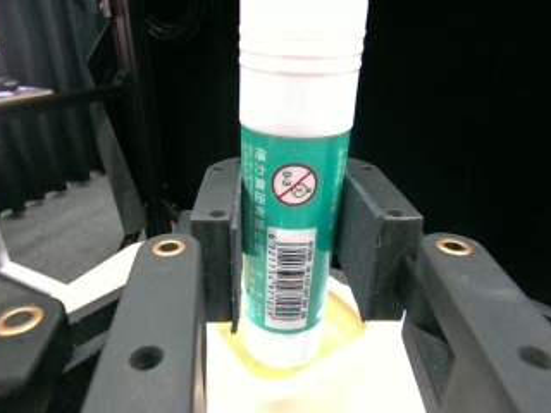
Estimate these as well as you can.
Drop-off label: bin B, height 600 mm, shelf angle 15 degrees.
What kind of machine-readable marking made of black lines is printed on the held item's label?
Barcode
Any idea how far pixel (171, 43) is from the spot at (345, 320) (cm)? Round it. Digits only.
125
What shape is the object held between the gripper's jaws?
An upright cylinder
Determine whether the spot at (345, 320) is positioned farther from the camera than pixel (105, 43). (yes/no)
no
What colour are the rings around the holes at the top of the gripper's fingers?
Gold or brass
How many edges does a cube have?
A cube has 12 edges.
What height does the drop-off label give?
The label gives a height of 600 mm.
